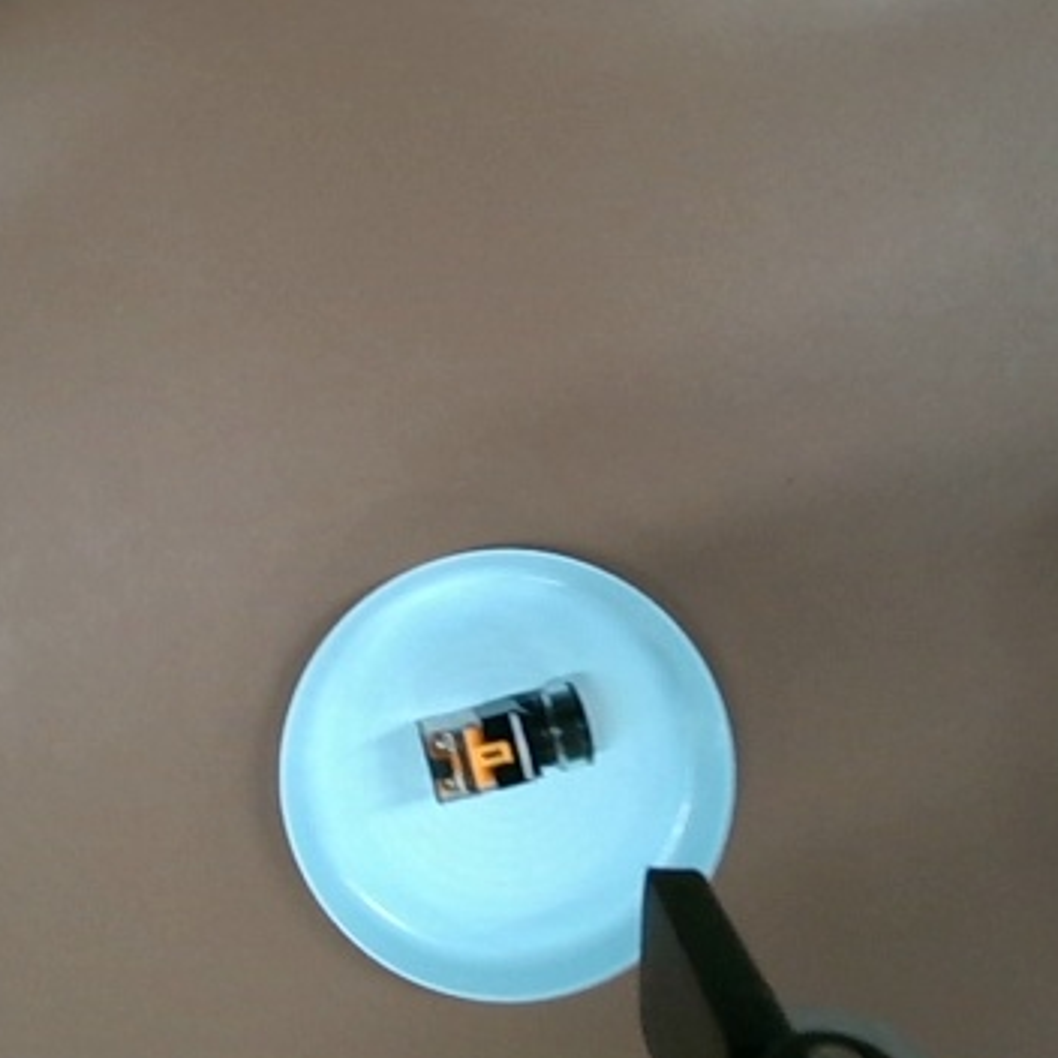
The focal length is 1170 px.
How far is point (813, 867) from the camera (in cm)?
49.3
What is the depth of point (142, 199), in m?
0.497
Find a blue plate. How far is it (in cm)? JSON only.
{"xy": [494, 897], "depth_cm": 48.8}
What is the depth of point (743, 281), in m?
0.495
